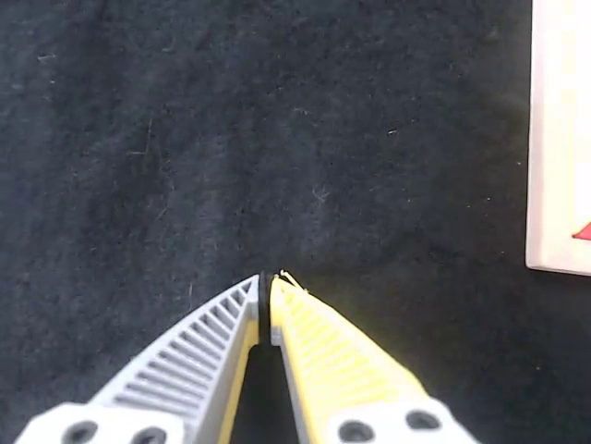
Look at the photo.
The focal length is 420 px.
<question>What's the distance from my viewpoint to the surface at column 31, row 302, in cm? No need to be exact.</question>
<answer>14 cm</answer>
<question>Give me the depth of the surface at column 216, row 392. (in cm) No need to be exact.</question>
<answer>9 cm</answer>
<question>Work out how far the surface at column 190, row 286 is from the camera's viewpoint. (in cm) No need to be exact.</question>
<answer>14 cm</answer>
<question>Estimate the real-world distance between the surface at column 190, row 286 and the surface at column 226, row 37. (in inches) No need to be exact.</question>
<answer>3 in</answer>
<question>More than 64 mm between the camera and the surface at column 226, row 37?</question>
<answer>Yes</answer>
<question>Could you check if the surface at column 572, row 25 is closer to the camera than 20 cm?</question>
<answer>Yes</answer>
